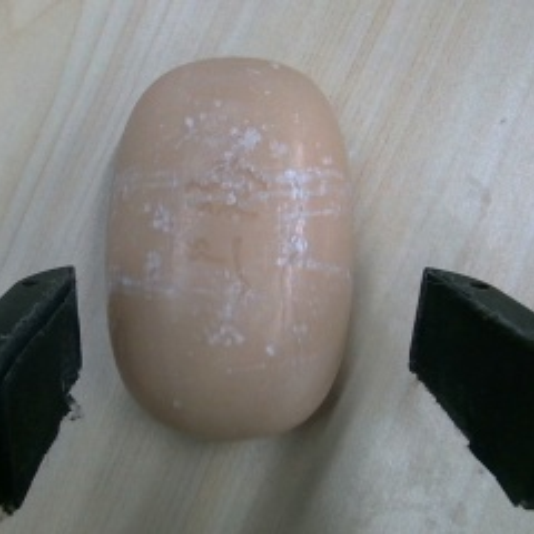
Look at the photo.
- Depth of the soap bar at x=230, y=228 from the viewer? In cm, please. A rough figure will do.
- 10 cm
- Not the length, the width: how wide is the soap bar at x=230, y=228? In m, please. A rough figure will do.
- 0.06 m
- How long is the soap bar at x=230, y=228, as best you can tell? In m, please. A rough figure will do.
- 0.09 m
